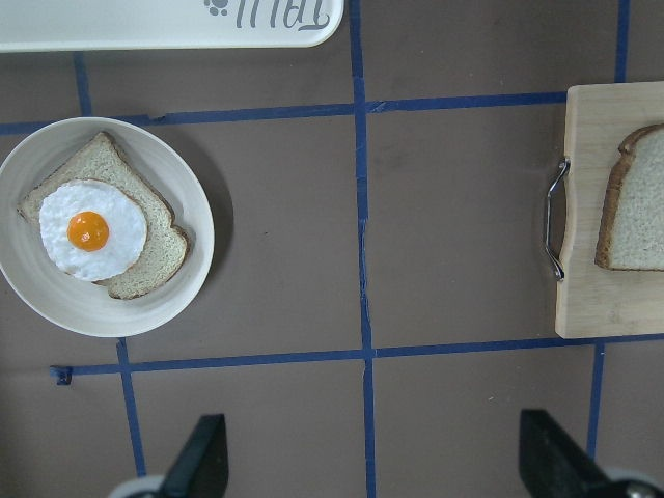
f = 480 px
To tow the fried egg at x=93, y=227 further from the centre of the photo, which side of it should the rope be tied to, right or left? Format: JSON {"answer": "left"}
Hit the fried egg at x=93, y=227 from its left side, as seen in the image: would it move toward the picture's middle? Format: JSON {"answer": "yes"}
Would a gripper entering from the left border of the photo reach the plate at x=79, y=306 sooner than one entering from the right border? Format: JSON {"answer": "yes"}
